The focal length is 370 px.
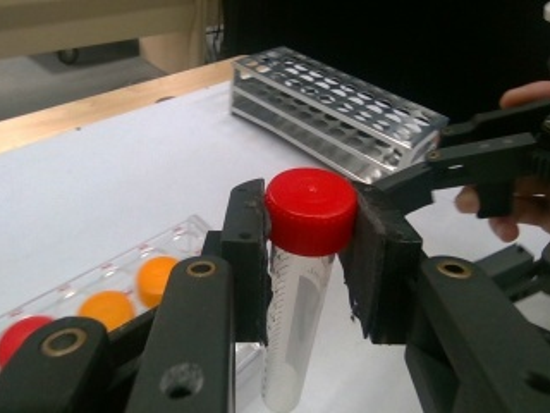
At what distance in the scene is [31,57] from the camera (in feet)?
6.816

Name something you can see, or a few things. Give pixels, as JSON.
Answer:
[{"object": "metal mesh tube rack", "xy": [330, 104]}, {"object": "clear tube", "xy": [311, 210]}]

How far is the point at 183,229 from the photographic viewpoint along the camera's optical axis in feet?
0.787

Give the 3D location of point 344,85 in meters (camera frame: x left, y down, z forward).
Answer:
(-0.083, -0.145, 0.449)

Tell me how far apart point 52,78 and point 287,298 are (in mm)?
2262

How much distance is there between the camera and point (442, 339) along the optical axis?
0.205ft

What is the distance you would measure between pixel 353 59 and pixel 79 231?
105.1 centimetres

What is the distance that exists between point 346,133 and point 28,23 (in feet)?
4.698

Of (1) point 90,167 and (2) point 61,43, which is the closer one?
(1) point 90,167

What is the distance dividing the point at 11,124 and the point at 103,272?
0.363 m

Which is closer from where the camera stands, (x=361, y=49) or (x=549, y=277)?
(x=549, y=277)

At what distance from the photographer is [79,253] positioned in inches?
11.81

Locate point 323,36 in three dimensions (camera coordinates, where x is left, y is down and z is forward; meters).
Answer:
(-0.157, -0.546, 1.205)

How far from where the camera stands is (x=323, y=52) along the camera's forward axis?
1227mm

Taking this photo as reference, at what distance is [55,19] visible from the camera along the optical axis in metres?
1.367

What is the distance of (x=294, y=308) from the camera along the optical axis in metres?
0.112

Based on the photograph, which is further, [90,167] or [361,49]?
[361,49]

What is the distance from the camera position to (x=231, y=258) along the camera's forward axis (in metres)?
0.078
